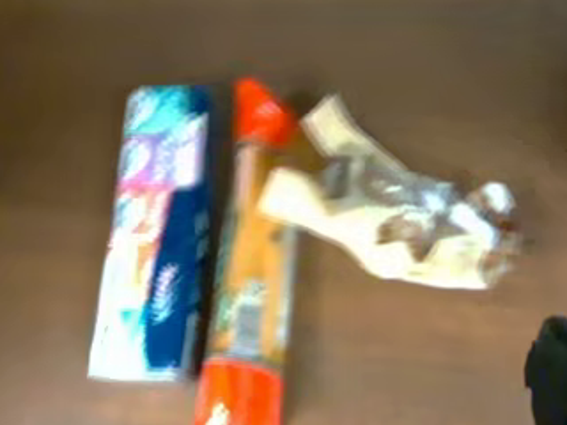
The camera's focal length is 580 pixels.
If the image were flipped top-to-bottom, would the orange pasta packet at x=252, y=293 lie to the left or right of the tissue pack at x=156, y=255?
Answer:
right
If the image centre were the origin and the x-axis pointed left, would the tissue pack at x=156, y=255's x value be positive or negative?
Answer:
positive
